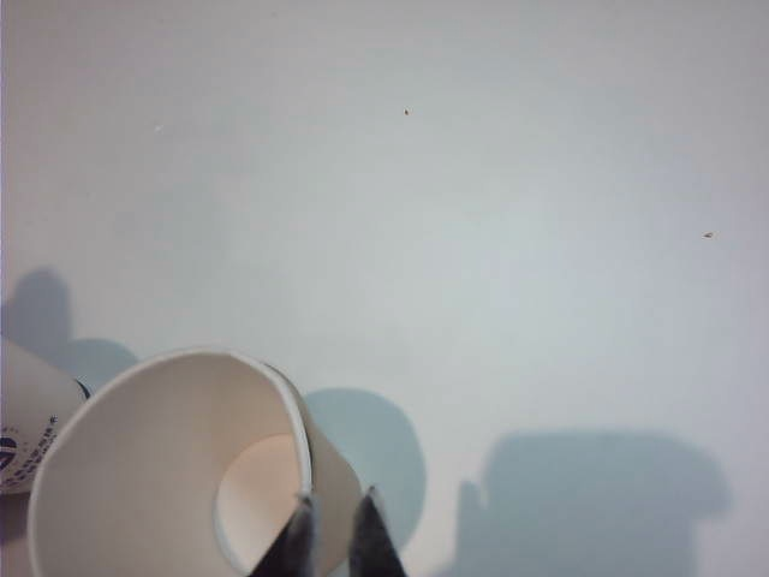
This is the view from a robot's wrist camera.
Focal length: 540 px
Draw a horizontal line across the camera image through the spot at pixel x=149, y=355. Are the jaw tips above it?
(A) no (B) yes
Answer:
A
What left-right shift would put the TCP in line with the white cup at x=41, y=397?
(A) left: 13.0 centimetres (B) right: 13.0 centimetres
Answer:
A
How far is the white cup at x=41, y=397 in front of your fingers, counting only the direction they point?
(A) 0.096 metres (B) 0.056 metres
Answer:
A
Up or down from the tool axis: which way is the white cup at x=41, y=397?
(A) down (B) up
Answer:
A
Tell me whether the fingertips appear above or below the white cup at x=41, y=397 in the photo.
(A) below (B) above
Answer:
A
